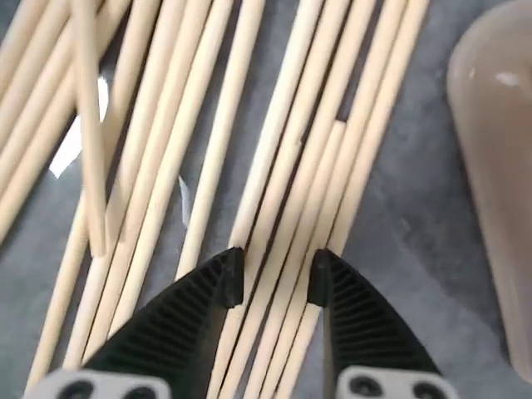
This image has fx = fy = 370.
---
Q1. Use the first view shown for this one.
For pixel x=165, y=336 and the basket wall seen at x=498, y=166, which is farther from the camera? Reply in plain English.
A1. Out of pixel x=165, y=336 and the basket wall seen at x=498, y=166, the one further from the camera is the basket wall seen at x=498, y=166.

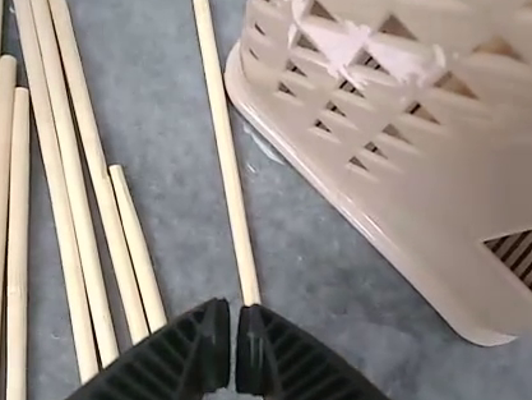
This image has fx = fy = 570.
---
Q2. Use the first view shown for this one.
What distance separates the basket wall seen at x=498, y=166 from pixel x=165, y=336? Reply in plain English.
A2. The 3D distance between the basket wall seen at x=498, y=166 and pixel x=165, y=336 comes to 102 millimeters.

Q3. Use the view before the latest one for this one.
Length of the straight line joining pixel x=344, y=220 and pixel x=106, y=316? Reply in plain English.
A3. The distance separating pixel x=344, y=220 and pixel x=106, y=316 is roughly 89 millimeters.

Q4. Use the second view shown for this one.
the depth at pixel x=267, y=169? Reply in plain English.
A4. From where the picture was taken, pixel x=267, y=169 is about 204 millimeters away.

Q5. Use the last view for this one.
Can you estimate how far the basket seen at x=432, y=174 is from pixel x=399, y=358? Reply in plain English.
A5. Straight-line distance, pixel x=399, y=358 to the basket seen at x=432, y=174: 83 millimeters.

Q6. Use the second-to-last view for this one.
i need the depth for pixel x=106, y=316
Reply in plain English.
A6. The z-distance from the camera to pixel x=106, y=316 is 131 millimeters.

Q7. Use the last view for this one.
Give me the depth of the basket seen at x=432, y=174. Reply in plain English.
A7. The scene depth at the basket seen at x=432, y=174 is 142 millimeters.

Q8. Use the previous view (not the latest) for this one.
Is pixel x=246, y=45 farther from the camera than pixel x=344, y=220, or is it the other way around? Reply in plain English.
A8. When pixel x=246, y=45 and pixel x=344, y=220 are compared by camera distance, the farther is pixel x=344, y=220.

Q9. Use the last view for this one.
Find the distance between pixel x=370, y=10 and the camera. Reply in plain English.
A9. Relative to the camera, pixel x=370, y=10 sits at a depth of 114 millimeters.

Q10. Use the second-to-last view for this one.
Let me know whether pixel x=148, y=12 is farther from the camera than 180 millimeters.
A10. no

